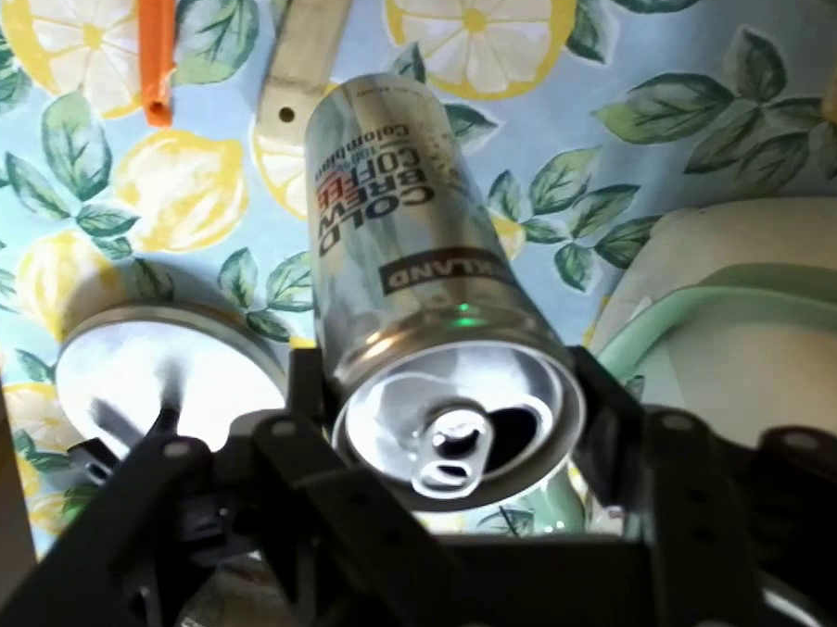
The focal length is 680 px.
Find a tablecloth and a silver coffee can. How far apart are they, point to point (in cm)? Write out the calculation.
Tablecloth: at (183, 190), depth ≈ 35.8 cm
Silver coffee can: at (416, 232), depth ≈ 15.3 cm
Gap across the image ≈ 10.3 cm
Depth gap = 35.8 − 15.3 = 20.5 cm
Total distance = √(gap across the image² + depth gap²) = √(10.3² + 20.5²) = 22.9 cm
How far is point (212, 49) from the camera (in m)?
0.309
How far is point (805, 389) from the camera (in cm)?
19.8
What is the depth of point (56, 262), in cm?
40.1
